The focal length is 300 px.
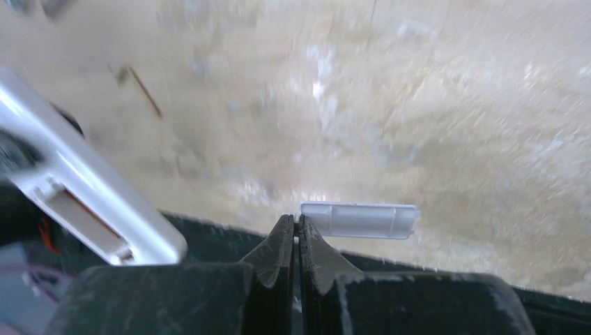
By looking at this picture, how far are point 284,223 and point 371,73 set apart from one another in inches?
5.12

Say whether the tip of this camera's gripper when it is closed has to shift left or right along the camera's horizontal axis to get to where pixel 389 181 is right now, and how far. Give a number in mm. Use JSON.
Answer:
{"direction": "right", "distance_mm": 65}

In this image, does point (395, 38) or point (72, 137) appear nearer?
point (72, 137)

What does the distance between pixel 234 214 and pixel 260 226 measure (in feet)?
0.090

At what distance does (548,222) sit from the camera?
18.3 cm

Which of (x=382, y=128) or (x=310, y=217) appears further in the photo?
(x=382, y=128)

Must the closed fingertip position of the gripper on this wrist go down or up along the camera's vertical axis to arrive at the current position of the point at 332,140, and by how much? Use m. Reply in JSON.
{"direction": "up", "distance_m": 0.049}

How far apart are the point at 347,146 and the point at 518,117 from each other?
0.107 m

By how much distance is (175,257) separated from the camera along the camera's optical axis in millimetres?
174

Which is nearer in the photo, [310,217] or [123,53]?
[310,217]

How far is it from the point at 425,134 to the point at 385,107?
3.2cm

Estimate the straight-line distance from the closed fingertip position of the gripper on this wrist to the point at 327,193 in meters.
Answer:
0.091

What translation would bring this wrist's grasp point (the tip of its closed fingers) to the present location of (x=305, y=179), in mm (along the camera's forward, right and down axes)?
(92, 5, -20)

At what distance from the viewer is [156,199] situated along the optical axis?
30.9 centimetres

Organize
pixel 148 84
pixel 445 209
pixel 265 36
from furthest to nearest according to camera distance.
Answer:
pixel 148 84 → pixel 265 36 → pixel 445 209

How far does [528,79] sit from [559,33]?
0.026 m

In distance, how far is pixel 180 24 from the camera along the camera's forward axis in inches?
10.21

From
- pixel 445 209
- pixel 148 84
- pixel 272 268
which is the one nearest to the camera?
pixel 272 268

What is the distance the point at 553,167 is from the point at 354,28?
0.150 m

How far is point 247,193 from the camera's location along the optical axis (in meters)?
0.264

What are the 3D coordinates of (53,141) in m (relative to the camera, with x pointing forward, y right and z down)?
(0.139, -0.115, -0.014)

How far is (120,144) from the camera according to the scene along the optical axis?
0.315 meters

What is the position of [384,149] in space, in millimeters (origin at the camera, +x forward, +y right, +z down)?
(213, 58, -16)

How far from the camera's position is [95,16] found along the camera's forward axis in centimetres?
29.5

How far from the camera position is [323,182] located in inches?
9.25

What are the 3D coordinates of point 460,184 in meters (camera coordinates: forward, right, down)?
(0.198, 0.105, 0.008)

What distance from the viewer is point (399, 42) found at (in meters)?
0.196
